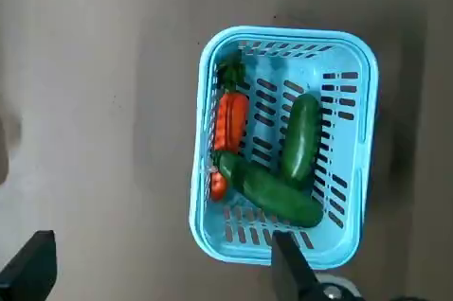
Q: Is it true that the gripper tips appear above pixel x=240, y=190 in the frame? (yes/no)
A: no
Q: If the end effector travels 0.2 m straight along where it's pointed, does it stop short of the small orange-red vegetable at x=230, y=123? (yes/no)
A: yes
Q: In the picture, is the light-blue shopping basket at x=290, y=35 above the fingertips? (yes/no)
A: yes
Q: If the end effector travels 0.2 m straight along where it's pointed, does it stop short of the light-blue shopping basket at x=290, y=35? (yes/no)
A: yes
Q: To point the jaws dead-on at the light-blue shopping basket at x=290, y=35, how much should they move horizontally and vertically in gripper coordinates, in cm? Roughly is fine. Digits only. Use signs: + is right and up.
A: (+13, +10)
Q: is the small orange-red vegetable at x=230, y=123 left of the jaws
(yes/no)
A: no
